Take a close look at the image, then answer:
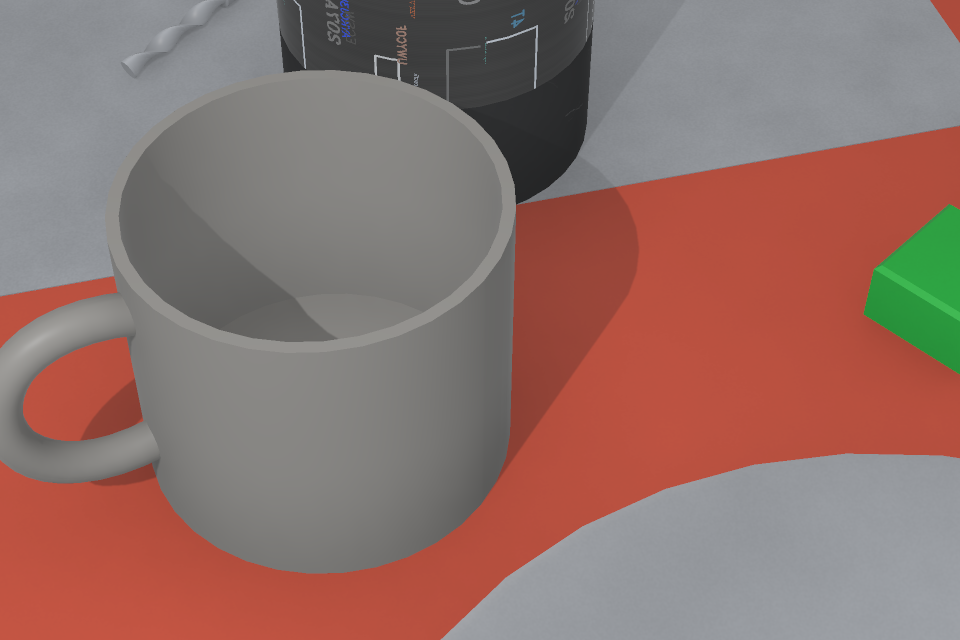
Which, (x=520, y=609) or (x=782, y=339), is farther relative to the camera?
(x=782, y=339)

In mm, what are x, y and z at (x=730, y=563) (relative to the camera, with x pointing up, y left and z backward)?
(-55, -57, -414)

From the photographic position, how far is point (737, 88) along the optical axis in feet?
1.805

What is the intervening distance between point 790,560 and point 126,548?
156 millimetres

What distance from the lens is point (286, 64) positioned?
19.99 inches

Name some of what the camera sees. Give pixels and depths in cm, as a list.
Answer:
- mug (300, 259): 47.5 cm

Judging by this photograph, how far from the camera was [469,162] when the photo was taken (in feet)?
1.400

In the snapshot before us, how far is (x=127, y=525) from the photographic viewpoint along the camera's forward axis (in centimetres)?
43.9

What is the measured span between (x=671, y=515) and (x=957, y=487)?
0.068 m

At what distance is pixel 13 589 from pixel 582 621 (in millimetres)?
133

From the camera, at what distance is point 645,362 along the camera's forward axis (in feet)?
1.559

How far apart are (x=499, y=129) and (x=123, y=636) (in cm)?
16.8

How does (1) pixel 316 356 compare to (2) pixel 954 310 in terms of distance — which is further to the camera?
(2) pixel 954 310

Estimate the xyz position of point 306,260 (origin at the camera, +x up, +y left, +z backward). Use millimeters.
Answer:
(15, 45, -476)

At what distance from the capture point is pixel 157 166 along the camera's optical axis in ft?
1.385

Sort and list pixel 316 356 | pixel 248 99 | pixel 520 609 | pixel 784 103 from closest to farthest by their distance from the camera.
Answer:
1. pixel 316 356
2. pixel 520 609
3. pixel 248 99
4. pixel 784 103

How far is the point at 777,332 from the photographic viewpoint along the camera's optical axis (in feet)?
1.584

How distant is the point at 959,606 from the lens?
412mm
